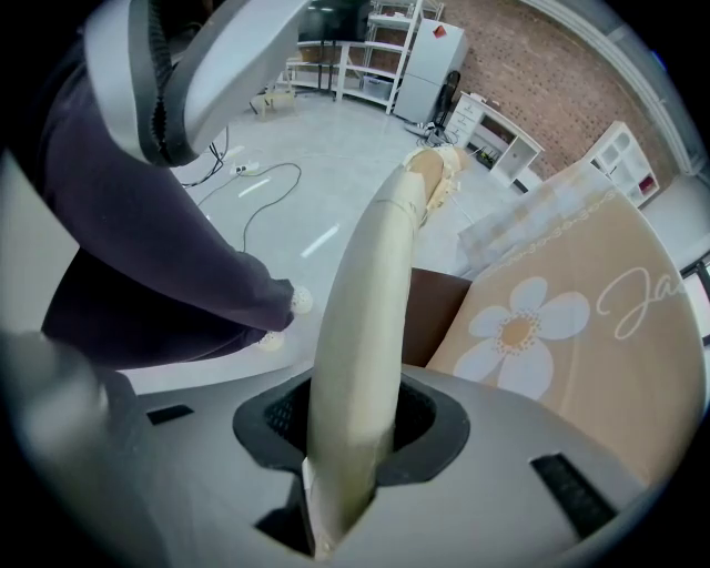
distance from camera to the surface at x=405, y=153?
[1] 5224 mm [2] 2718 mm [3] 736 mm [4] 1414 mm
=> [4]
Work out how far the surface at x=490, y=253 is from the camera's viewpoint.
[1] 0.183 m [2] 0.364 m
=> [2]
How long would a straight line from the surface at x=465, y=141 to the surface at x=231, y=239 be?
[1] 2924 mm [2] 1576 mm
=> [1]
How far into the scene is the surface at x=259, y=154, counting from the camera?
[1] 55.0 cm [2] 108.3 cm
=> [2]
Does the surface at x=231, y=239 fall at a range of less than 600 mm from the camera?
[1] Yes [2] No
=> [2]
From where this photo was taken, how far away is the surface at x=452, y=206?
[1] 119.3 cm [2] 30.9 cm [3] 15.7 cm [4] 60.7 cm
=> [1]
